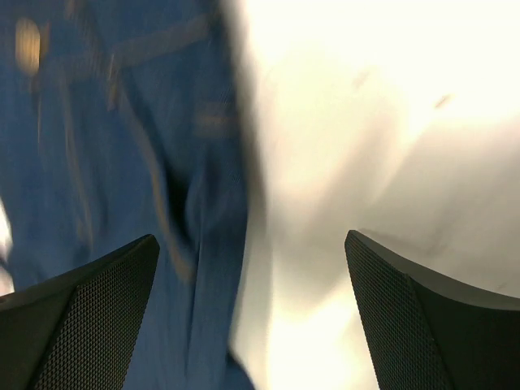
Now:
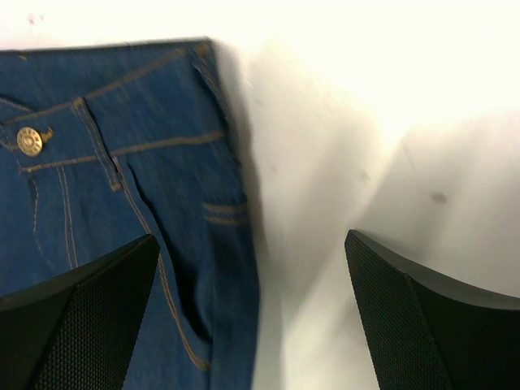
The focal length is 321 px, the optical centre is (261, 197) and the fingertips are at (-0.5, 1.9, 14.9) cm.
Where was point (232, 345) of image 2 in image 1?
[218, 260]
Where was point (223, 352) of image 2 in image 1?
[208, 265]
